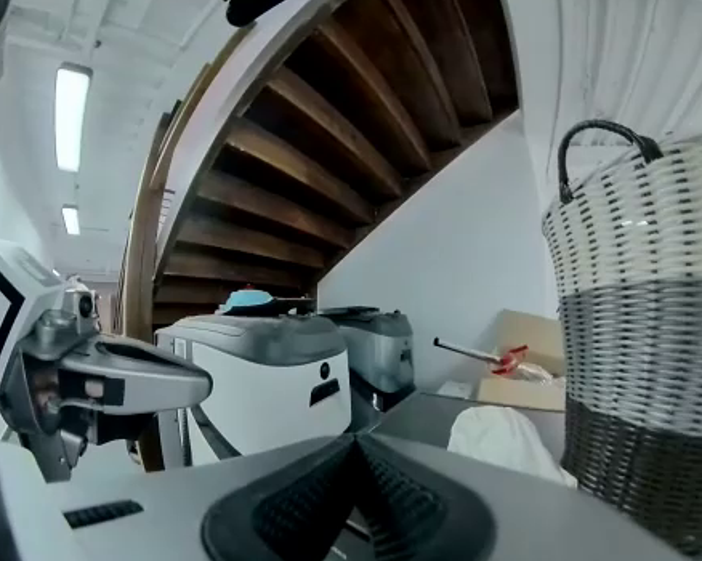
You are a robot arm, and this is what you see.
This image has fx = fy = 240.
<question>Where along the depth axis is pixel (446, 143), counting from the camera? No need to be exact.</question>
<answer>5 feet</answer>
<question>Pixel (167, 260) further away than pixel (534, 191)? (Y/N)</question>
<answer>N</answer>
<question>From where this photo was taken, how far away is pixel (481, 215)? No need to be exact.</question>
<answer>5 feet</answer>
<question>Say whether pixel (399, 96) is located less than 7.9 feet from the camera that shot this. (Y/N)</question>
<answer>Y</answer>
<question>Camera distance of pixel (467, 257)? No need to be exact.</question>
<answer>5 feet</answer>
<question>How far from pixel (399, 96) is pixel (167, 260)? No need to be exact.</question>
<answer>5 feet</answer>
